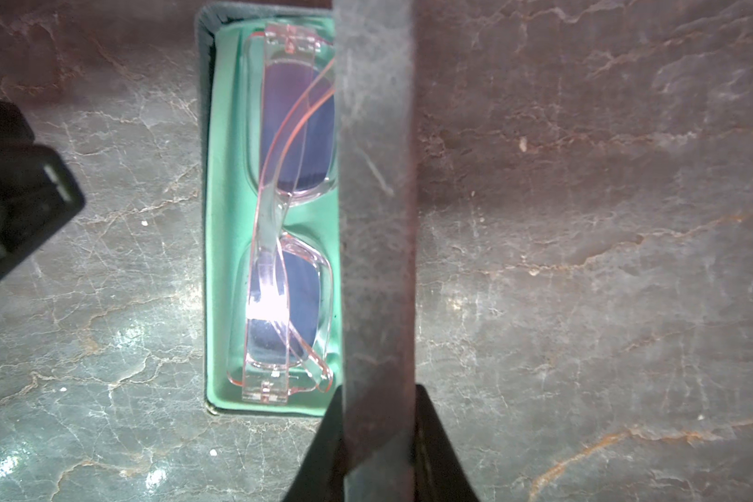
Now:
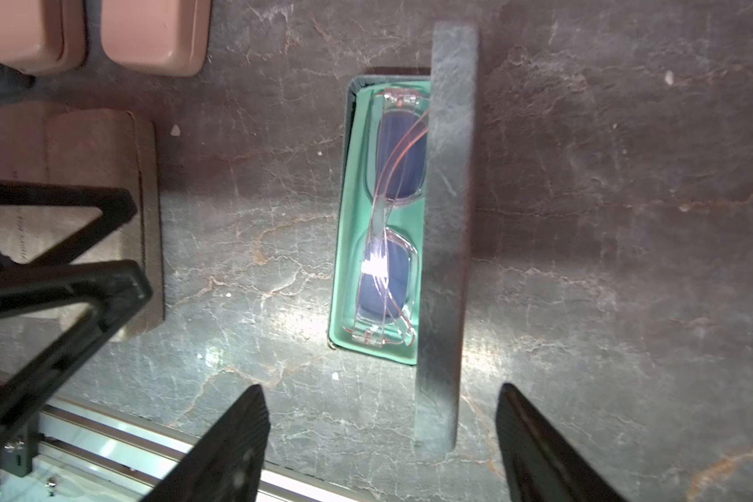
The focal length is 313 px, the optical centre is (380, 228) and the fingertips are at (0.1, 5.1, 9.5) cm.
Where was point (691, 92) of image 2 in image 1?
[541, 160]
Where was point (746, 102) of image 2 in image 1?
[588, 172]
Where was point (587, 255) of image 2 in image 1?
[450, 319]
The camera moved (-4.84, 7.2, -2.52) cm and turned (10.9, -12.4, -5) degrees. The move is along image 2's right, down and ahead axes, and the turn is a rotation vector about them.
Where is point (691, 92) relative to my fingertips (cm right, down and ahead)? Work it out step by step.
In image 1: (541, 160)
Lens distortion: small
With the camera's turn undone = (541, 160) rotated by (-10.9, 12.4, 5) degrees = (638, 234)
Parallax in y = 234 - 92 = 142 px
Pixels from centre = 234 - 228 = 6 px
Depth = (focal length * move down - pixels from centre * move ahead) / parallax = (313 * 7.2 - 6 * (-2.52)) / 142 = (2253.6 - (-15.12)) / 142 = 2268.72 / 142 = 16.0 cm
Right of the camera: about 16.0 cm
Down from the camera: about -6.5 cm
Offset = (right, down, depth) - fingertips = (16.0, -6.5, 16.0) - (0.1, 5.1, 9.5) = (15.9, -11.6, 6.5) cm
Between the fingers? no
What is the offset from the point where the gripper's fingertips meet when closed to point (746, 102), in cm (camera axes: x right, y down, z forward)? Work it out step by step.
In image 1: (588, 172)
Lens distortion: small
With the camera's turn undone = (588, 172) rotated by (-10.9, 12.4, 5) degrees = (703, 252)
Parallax in y = 252 - 102 = 150 px
Pixels from centre = 252 - 228 = 24 px
Depth = (focal length * move down - pixels from centre * move ahead) / parallax = (313 * 7.2 - 24 * (-2.52)) / 150 = (2253.6 - (-60.48)) / 150 = 2314.08 / 150 = 15.4 cm
Right of the camera: about 18.1 cm
Down from the camera: about -5.8 cm
Offset = (right, down, depth) - fingertips = (18.1, -5.8, 15.4) - (0.1, 5.1, 9.5) = (18.0, -10.9, 5.9) cm
Between the fingers? no
